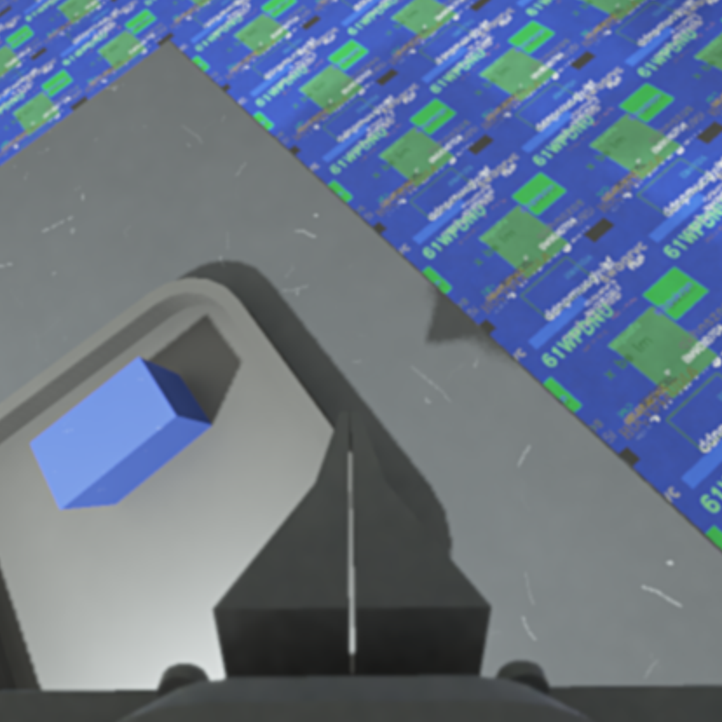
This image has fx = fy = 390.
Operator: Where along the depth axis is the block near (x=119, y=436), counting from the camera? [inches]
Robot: About 6.2 in
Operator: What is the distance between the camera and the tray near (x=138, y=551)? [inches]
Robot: About 6.9 in
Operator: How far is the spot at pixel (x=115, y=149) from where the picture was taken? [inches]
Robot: About 9.9 in
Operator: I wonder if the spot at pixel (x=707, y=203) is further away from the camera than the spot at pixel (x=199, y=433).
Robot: Yes
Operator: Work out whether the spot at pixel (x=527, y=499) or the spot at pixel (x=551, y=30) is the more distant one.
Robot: The spot at pixel (x=551, y=30)
